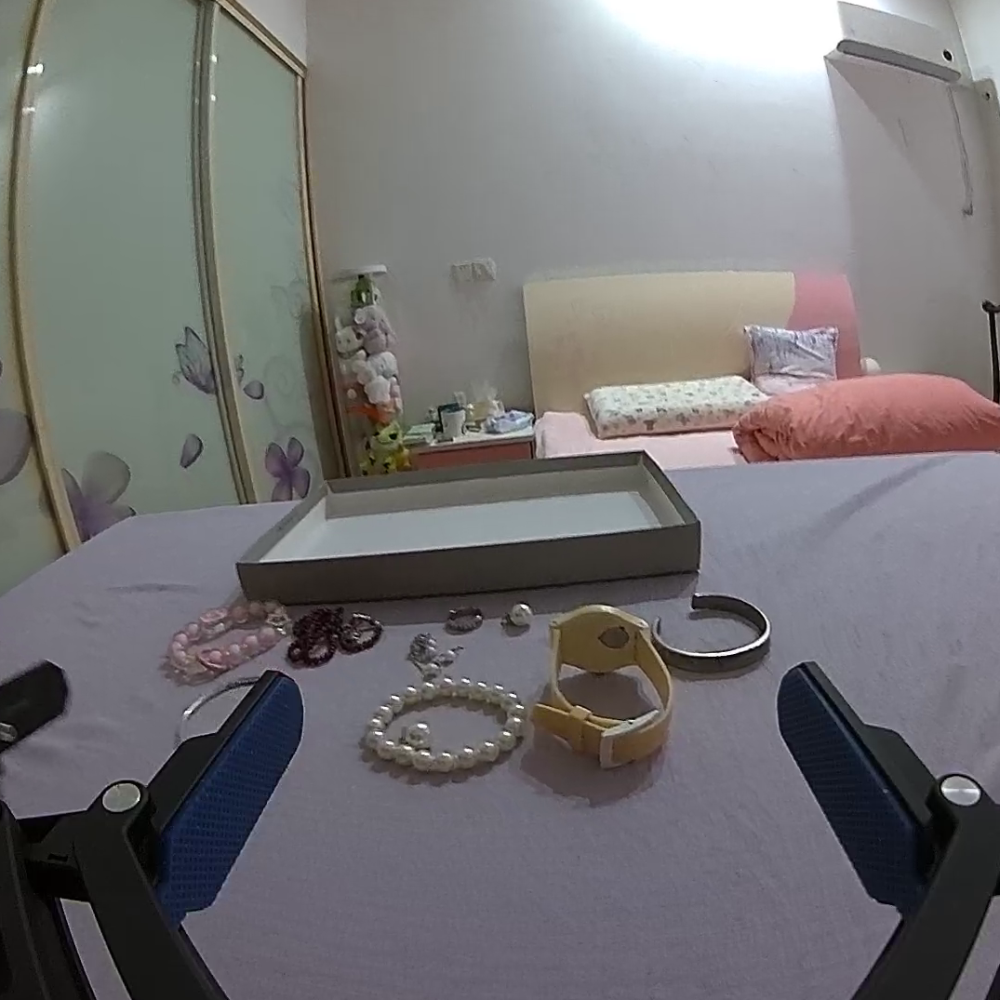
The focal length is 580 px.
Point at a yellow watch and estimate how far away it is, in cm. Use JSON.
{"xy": [601, 640], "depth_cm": 26.6}
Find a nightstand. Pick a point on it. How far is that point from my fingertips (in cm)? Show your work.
Where the fingertips would meet: pixel (546, 665), depth ≈ 12.9 cm
Nightstand: pixel (477, 446), depth ≈ 212.8 cm
Forward = object depth − fingertip depth = 212.8 − 12.9 = 199.9 cm
Right of the fingertips ≈ -23.9 cm
Down from the fingertips ≈ -26.0 cm
Distance = √(forward² + right² + down²) = √(199.9² + (-23.9)² + (-26.0)²) = 203.0 cm
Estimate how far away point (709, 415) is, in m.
1.921
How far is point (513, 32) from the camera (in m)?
1.890
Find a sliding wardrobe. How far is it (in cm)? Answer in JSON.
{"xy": [64, 321], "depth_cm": 84.3}
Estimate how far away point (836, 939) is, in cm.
12.1
